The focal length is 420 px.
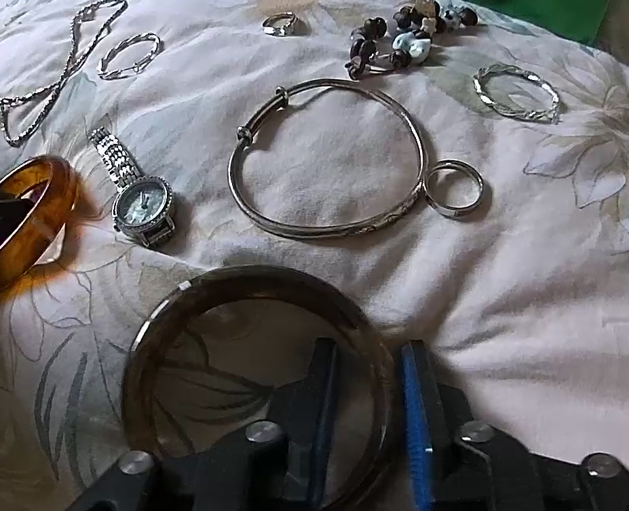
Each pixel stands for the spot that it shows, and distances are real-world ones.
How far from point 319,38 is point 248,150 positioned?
0.081 metres

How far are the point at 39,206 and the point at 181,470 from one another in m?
0.116

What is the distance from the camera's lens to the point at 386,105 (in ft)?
0.494

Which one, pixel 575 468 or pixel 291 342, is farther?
pixel 291 342

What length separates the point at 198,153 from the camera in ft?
0.483

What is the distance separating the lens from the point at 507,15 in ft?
0.623

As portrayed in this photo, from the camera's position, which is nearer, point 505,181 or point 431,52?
point 505,181

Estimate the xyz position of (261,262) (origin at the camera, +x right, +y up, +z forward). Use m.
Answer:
(-0.015, -0.002, 0.120)

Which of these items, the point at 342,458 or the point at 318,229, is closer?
the point at 342,458

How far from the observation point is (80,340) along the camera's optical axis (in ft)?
0.360

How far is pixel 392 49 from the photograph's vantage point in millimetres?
171

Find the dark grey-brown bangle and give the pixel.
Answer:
(197, 307)

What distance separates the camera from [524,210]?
11.9cm

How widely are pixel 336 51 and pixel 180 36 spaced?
9.3 cm

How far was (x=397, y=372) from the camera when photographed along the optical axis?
9.8cm

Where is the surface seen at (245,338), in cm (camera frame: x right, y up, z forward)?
(-1.8, -2.2, 10.8)

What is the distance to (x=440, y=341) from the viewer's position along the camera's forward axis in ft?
0.329

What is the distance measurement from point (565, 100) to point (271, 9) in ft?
0.529
